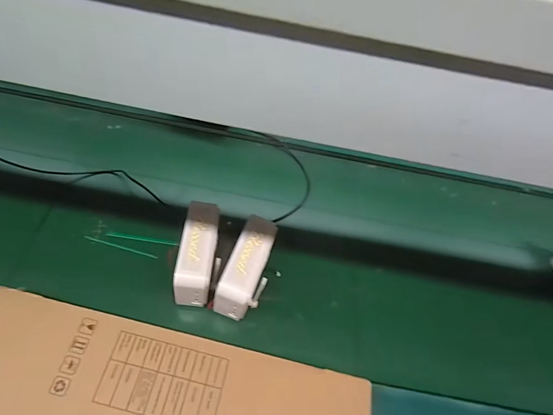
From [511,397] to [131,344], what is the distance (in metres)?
0.70

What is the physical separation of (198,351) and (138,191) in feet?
0.96

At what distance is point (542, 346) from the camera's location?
2.179 feet

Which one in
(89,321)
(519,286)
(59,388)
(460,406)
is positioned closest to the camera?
(59,388)

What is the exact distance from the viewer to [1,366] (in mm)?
414

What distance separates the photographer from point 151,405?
38.4 centimetres

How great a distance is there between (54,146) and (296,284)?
1.553 ft

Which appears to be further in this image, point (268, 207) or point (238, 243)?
point (268, 207)

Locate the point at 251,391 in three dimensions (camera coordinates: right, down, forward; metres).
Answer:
(-0.035, 0.243, 0.444)

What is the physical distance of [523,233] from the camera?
2.143 ft

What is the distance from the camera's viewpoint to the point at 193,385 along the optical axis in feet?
1.32

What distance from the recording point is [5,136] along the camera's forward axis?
0.49 metres

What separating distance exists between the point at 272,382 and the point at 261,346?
0.155ft

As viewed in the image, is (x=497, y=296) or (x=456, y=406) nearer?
(x=456, y=406)

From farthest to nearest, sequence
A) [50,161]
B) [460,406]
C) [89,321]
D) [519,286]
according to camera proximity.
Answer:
1. [519,286]
2. [50,161]
3. [460,406]
4. [89,321]

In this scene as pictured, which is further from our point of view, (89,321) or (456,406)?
(456,406)

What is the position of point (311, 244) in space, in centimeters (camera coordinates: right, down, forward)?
(7.2, 7.9, 73.1)

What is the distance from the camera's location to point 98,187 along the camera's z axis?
1.792ft

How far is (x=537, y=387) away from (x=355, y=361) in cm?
40.8

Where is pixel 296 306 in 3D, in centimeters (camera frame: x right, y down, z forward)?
(2.7, 14.7, 50.7)

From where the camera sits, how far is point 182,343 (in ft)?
1.39

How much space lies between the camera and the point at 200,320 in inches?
20.64

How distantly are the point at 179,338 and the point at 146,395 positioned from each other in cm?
7.1
